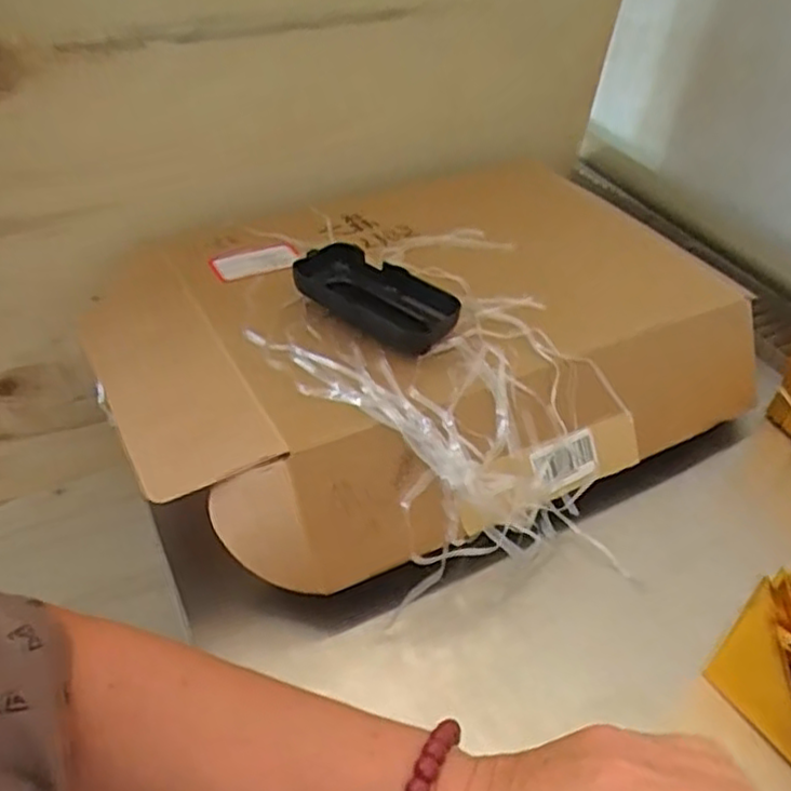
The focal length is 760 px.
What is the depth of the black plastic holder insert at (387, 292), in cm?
49.9
